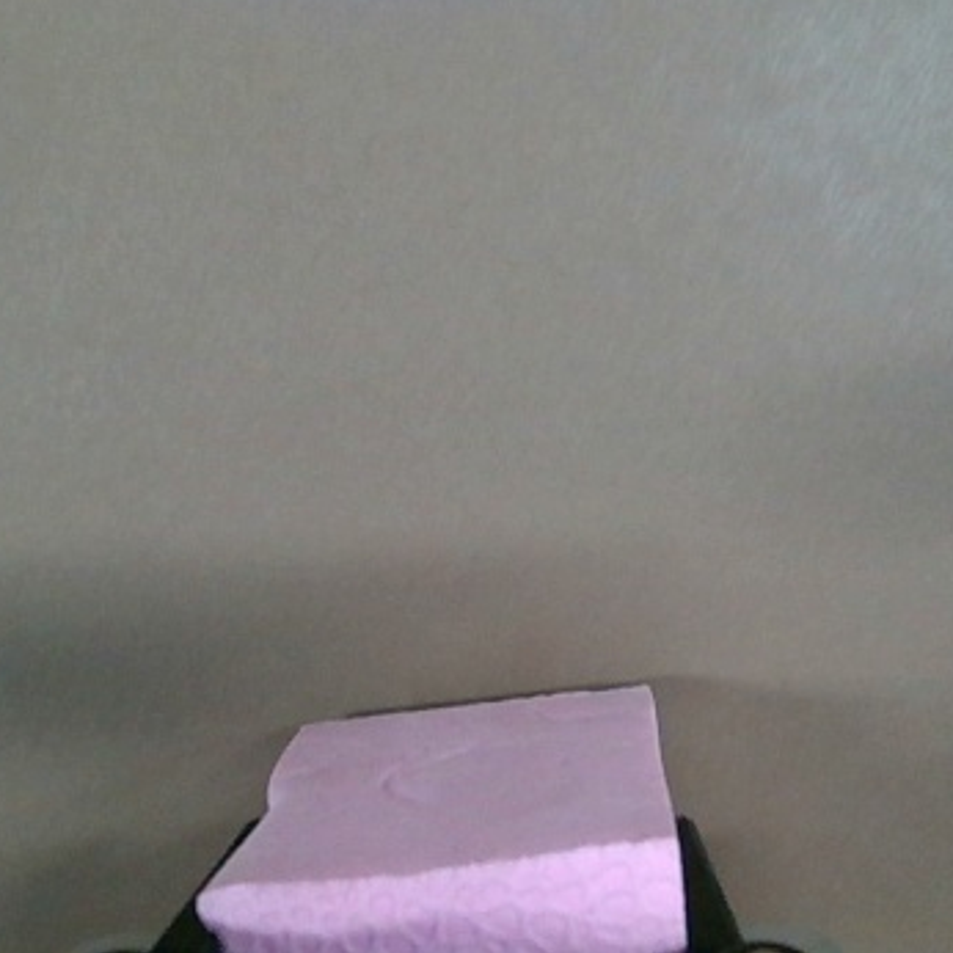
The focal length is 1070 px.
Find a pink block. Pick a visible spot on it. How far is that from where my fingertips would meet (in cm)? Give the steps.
Where the fingertips would meet: at (471, 863), depth: about 16.4 cm
Pink block: at (444, 918), depth: about 11.3 cm
Ahead = object depth - fingertip depth = 11.3 - 16.4 = -5.1 cm
Right of the fingertips: about 0.1 cm
Down from the fingertips: about -1.2 cm
Straight-line distance = sqrt(ahead^2 + right^2 + down^2) = sqrt((-5.1)^2 + 0.1^2 + (-1.2)^2) = 5.2 cm
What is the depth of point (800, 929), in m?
0.189
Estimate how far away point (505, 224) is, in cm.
18.1
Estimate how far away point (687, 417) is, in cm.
18.2
